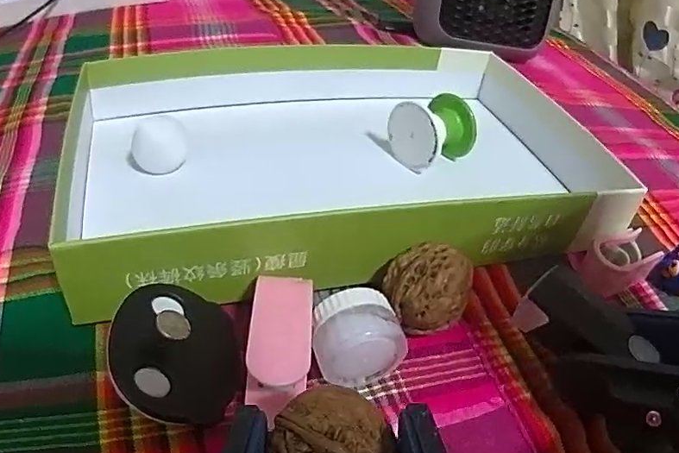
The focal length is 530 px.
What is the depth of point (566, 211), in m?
0.201
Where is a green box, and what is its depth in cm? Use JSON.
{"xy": [298, 255], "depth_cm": 17.1}
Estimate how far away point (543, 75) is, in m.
0.389
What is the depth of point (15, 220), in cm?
19.8
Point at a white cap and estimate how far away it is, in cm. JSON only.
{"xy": [360, 337], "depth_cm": 15.0}
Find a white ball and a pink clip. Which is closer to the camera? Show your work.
White ball: pixel (160, 145), depth ~ 21.3 cm
Pink clip: pixel (282, 333), depth ~ 14.6 cm
Compare the depths: 14.6 < 21.3
Closer: pink clip
